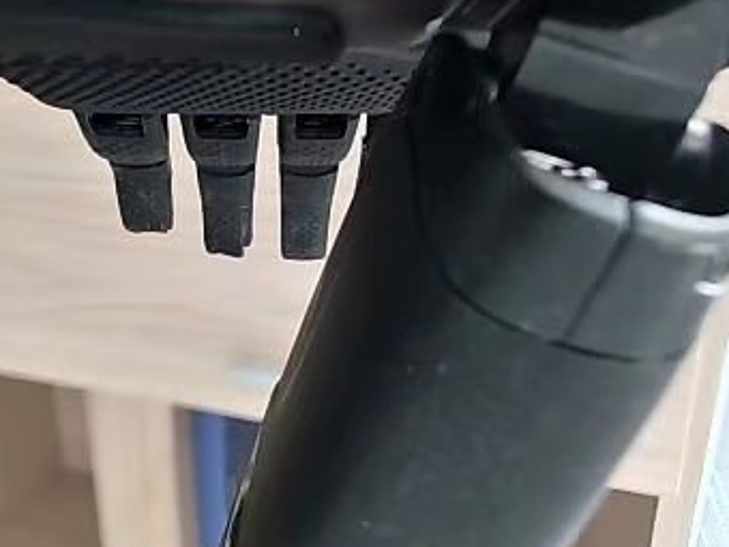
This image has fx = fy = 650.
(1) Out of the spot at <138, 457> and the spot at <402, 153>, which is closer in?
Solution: The spot at <402, 153>.
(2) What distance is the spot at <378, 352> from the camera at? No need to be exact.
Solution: 6 cm.
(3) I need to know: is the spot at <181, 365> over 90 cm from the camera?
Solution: No.
